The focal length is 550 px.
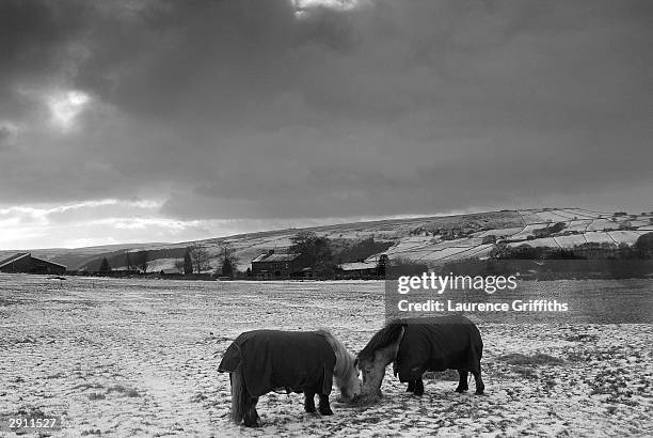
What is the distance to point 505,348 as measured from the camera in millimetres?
19203

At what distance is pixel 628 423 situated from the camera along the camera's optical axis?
1040cm

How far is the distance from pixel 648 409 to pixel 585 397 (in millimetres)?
1225

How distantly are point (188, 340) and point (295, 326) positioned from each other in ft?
22.4

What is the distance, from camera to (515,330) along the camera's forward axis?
2453 cm

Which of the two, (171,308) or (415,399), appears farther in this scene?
(171,308)

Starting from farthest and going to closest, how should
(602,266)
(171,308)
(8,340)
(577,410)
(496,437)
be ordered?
(602,266), (171,308), (8,340), (577,410), (496,437)

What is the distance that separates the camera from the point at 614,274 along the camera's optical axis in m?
56.3

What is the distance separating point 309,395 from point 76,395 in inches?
221

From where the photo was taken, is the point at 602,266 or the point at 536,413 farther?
the point at 602,266

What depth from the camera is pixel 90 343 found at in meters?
20.8

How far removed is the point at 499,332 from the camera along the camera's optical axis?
2383cm

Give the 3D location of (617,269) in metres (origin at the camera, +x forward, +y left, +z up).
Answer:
(57.78, -30.75, -5.36)

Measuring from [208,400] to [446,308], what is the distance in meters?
24.6

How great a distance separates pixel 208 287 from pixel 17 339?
1796 inches

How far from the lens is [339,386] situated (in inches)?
452

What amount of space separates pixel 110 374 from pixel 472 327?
9.75 meters

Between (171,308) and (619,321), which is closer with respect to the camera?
(619,321)

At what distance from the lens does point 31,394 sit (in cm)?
1241

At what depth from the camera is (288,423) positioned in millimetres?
10312

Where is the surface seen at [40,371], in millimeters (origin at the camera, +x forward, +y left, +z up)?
(15102, 7918, -4202)

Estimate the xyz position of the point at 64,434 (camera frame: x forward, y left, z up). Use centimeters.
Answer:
(954, 457, -375)

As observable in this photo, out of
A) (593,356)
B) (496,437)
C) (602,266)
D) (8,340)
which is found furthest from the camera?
(602,266)
